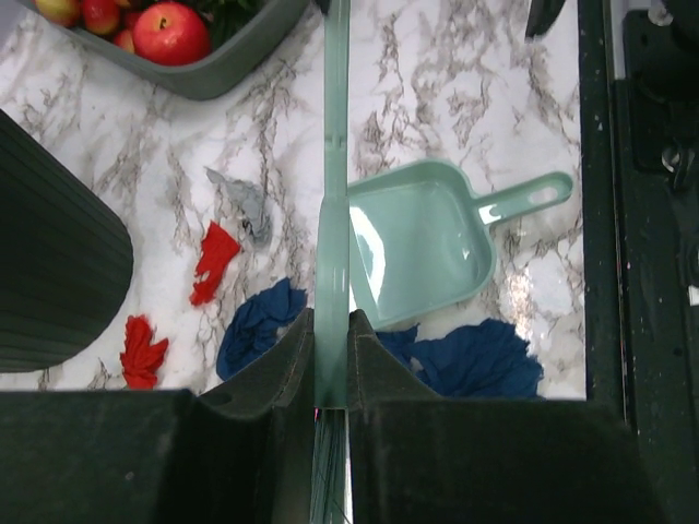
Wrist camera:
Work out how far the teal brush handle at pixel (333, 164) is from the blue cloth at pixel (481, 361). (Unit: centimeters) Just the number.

24.9

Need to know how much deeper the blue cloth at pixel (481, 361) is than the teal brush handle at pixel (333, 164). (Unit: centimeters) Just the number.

19.4

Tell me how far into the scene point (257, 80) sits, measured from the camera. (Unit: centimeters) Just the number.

48.5

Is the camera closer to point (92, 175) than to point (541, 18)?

No.

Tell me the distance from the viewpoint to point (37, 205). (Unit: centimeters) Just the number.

29.5

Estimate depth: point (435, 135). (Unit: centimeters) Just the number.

43.5

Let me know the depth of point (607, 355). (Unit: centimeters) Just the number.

35.3

